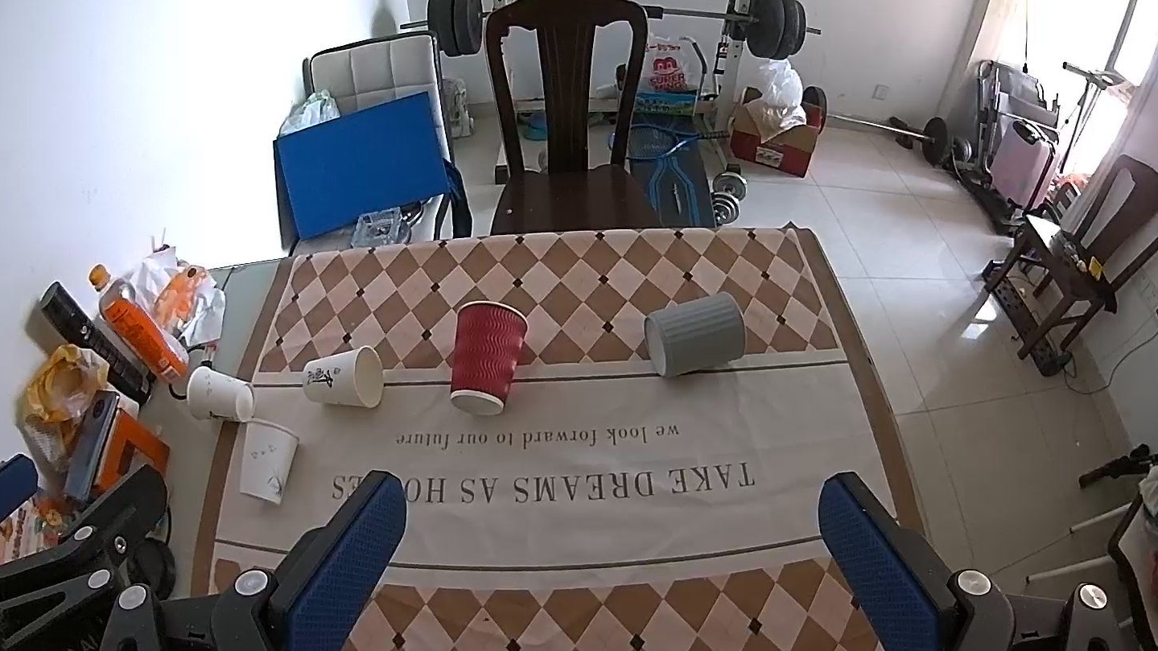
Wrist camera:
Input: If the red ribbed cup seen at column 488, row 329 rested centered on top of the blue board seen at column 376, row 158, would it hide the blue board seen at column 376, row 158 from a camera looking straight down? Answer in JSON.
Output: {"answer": "no"}
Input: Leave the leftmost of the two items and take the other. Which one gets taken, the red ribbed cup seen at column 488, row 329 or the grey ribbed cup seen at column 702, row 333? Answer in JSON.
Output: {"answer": "the grey ribbed cup"}
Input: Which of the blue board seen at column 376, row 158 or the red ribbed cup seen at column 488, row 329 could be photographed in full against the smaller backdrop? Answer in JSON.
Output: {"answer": "the red ribbed cup"}
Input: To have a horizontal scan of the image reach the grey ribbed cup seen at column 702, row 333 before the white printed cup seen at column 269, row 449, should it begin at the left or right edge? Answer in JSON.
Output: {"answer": "right"}
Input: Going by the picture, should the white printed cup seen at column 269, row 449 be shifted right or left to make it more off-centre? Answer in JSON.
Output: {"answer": "left"}
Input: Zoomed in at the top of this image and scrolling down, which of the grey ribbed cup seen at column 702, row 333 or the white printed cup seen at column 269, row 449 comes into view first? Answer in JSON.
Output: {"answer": "the grey ribbed cup"}
